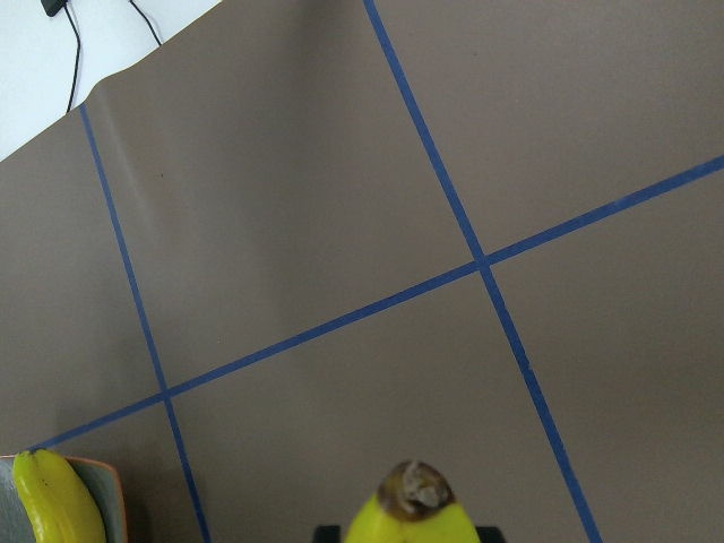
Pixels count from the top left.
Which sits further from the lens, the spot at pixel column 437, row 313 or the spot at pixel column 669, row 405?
spot at pixel column 437, row 313
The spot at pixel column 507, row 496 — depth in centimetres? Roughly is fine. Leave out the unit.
47
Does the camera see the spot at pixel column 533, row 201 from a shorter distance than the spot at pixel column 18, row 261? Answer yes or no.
yes
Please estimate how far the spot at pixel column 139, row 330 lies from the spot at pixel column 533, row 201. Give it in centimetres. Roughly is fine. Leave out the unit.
48
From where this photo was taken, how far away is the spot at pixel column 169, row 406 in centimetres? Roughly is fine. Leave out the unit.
62
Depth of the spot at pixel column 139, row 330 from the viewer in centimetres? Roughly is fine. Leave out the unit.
64
